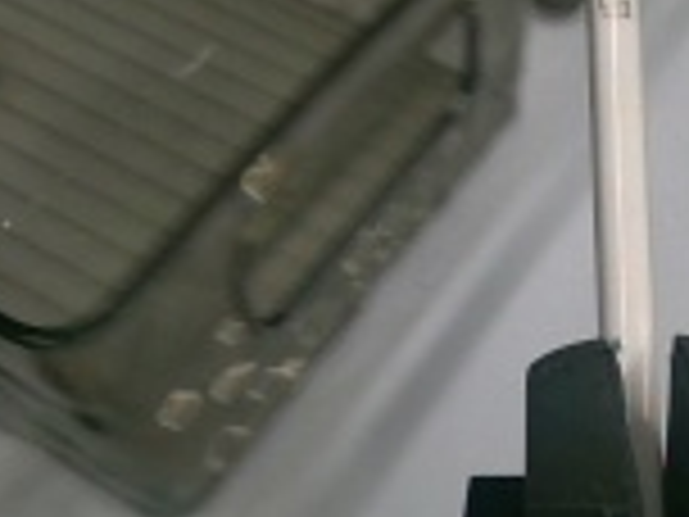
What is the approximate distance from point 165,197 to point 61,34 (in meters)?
0.066

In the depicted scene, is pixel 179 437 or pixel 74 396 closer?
pixel 74 396

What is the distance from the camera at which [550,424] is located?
0.273 feet

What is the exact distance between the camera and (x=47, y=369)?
15.9 centimetres

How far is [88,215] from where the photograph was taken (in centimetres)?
26.3

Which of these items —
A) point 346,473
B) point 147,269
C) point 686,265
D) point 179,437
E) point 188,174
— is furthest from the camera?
point 188,174

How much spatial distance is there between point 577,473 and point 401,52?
5.35 inches

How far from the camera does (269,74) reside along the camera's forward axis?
0.943ft

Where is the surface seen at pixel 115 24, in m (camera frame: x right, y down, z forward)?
(-0.061, -0.064, 0.302)

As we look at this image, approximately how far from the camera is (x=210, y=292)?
176 millimetres

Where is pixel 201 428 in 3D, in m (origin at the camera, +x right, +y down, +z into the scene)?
(-0.027, 0.034, 0.200)

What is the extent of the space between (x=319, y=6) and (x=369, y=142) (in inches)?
4.25

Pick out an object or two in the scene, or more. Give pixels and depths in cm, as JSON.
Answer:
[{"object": "white stick", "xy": [618, 156], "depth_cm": 11.0}]

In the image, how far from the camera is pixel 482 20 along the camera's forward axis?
0.225 meters

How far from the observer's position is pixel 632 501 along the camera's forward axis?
0.237ft

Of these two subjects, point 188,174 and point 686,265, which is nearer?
point 686,265

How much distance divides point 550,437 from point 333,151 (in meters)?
0.119

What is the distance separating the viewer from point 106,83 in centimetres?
28.9
